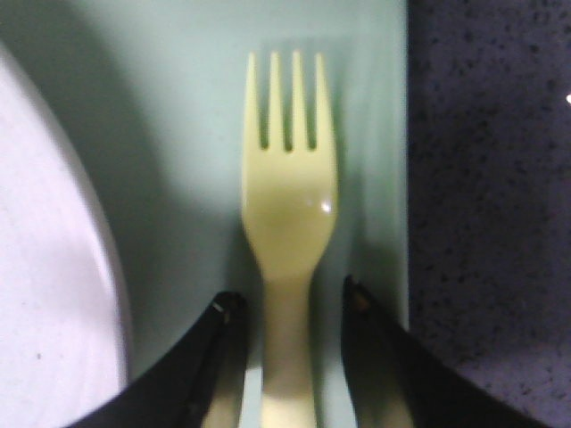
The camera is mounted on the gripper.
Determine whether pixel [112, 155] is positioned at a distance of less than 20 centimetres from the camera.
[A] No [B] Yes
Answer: B
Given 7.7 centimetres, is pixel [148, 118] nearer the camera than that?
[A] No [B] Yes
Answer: A
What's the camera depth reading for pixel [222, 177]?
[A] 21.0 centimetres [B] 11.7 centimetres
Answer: B
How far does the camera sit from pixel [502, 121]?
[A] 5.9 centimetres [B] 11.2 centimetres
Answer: B
